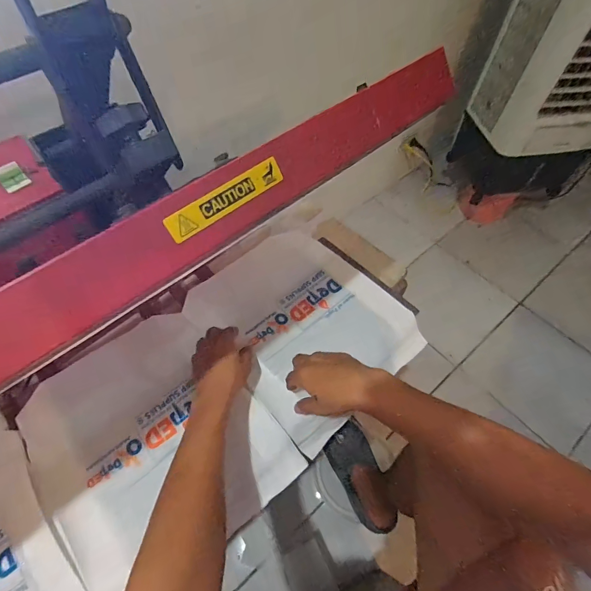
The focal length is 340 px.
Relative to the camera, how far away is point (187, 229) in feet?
0.871

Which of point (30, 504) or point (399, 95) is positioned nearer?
point (399, 95)

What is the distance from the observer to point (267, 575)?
0.839 metres

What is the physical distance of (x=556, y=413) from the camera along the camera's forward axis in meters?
1.325

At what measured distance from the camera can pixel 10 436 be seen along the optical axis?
508mm

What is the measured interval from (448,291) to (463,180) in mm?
489

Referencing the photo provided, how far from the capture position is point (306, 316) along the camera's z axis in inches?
25.27

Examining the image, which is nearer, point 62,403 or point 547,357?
point 62,403

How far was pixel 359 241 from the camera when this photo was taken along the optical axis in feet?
3.015

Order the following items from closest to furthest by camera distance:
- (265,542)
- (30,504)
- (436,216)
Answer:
(30,504), (265,542), (436,216)

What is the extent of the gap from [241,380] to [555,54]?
1.178 meters

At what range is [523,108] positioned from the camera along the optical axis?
110.1cm

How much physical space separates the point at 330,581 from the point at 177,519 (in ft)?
2.103

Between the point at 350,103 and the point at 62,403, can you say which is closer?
the point at 350,103

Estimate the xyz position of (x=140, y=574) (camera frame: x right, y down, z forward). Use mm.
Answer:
(-131, 235, 259)

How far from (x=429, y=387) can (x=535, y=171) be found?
2.816 feet

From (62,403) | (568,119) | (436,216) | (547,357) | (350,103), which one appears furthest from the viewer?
(436,216)

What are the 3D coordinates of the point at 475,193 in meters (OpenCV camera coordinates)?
(0.702, -0.388, 1.376)

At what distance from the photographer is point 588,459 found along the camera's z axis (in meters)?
1.167

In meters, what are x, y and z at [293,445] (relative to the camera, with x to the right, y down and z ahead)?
(-0.003, 0.248, 0.530)

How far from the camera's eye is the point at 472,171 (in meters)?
1.361

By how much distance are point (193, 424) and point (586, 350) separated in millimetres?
1420

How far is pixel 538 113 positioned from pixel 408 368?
0.892 metres
